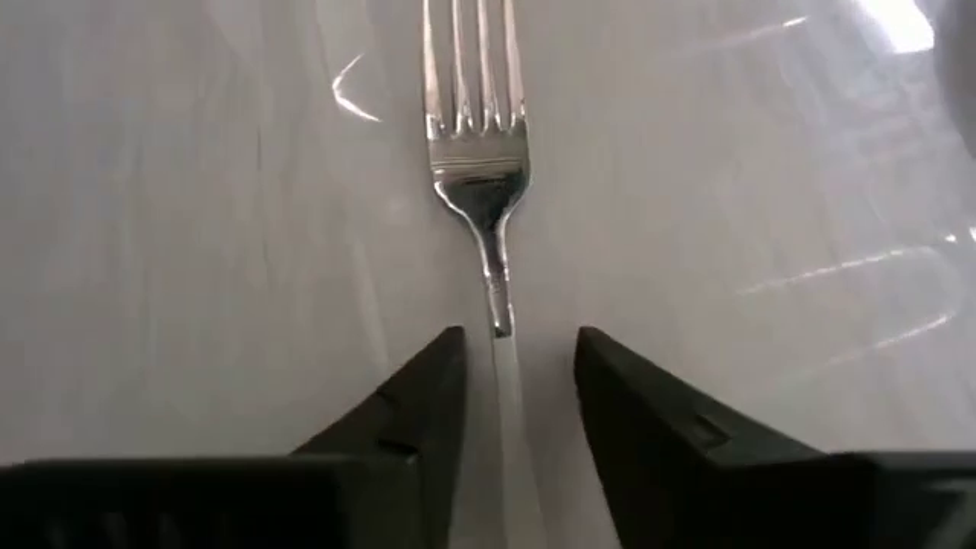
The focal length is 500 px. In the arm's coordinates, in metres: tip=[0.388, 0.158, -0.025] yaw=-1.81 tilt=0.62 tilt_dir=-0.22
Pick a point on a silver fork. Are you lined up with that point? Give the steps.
Silver fork: at (479, 151)
Where the gripper would land if lowered vertically: (532, 361)
Offset right in the image ≈ -0.012 m
Offset up in the image ≈ 0.050 m
Image right, in the arm's axes = (cos(yaw), sin(yaw)) = (cos(-1.81), sin(-1.81)) = (-0.237, -0.972)
Image up, in the arm's axes = (-sin(yaw), cos(yaw)) = (0.972, -0.237)
Move = offset right × image right + offset up × image up = -0.012 × (-0.237, -0.972) + 0.050 × (0.972, -0.237) = (0.051, 0.000) m
New position = tip + move = (0.388, 0.158) + (0.051, 0.000) = (0.439, 0.158) m
Distance to move = √(0.051² + 0.000²) = 0.051 m
Lined up (within 0.02 m)? 0.051 ≥ 0.02, so no
